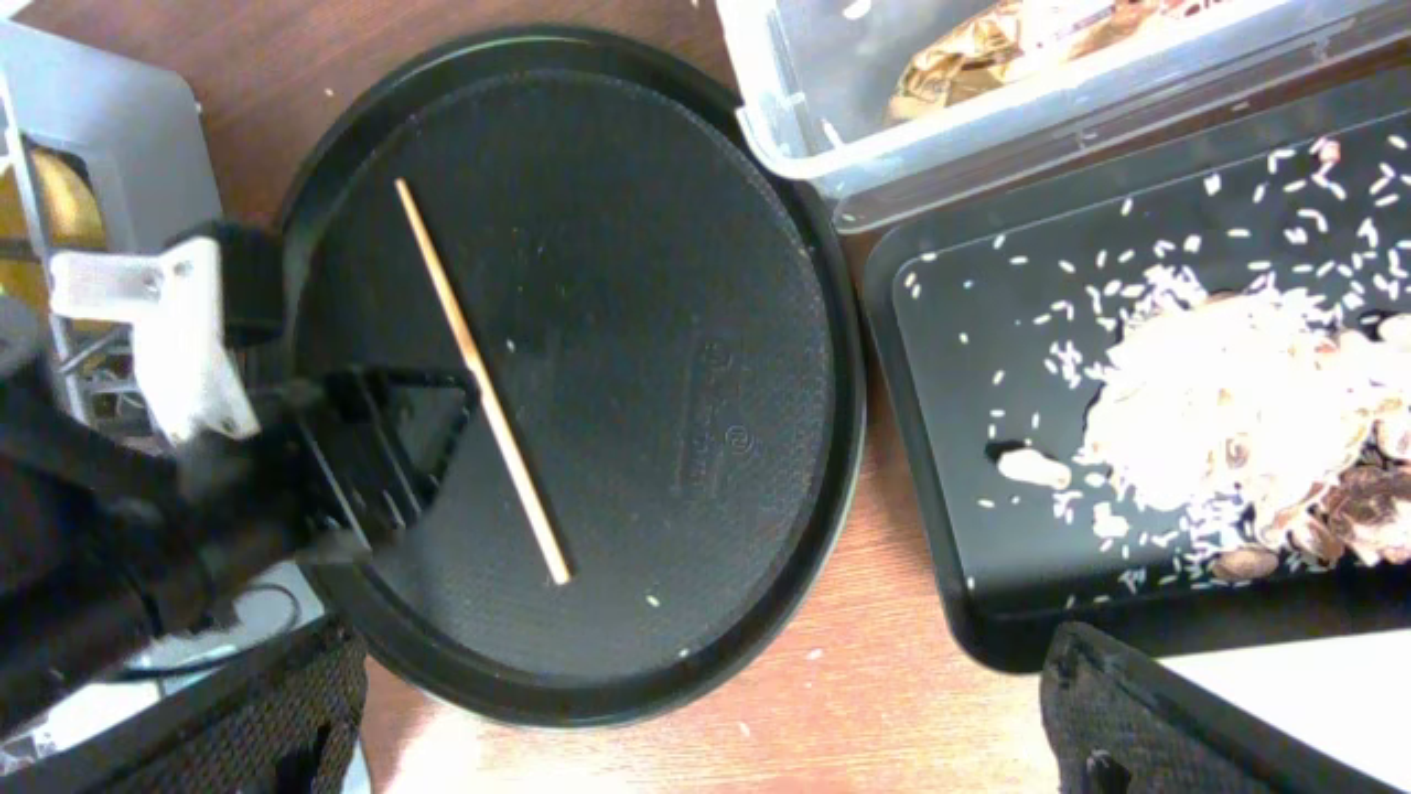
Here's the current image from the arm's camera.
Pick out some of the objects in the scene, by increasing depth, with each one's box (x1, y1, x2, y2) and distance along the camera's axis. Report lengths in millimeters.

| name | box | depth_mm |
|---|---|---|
| black rectangular tray | [864, 68, 1411, 673] | 318 |
| clear plastic container | [717, 0, 1411, 234] | 329 |
| round black tray | [280, 29, 864, 728] | 418 |

